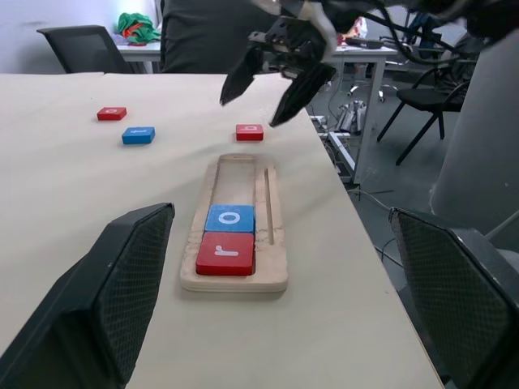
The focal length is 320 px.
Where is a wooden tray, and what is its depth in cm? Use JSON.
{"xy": [242, 178], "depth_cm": 28.9}
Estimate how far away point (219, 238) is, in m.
0.203
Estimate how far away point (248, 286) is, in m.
0.180
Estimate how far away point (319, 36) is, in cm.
27.9
